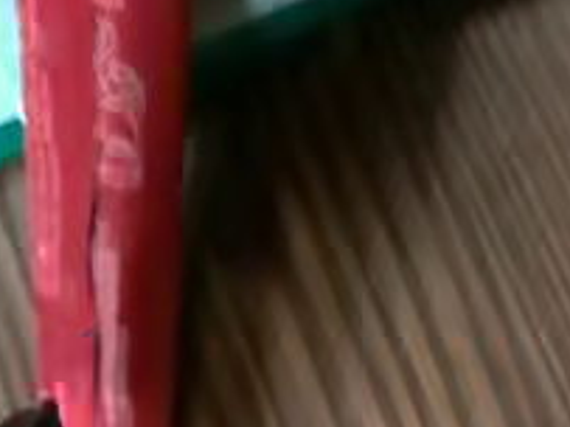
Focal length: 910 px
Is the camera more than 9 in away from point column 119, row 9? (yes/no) No.
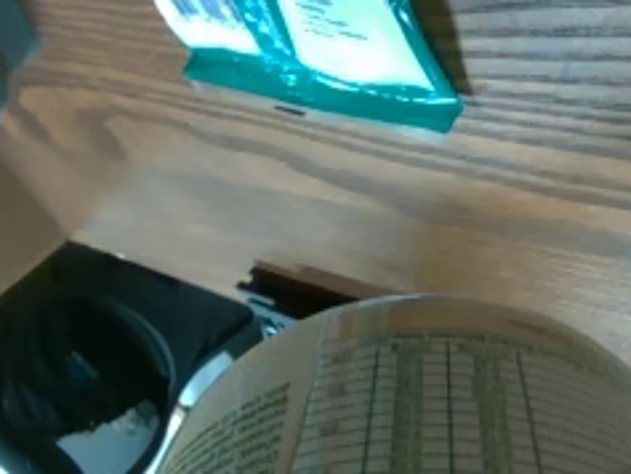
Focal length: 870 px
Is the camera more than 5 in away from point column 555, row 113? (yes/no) Yes.
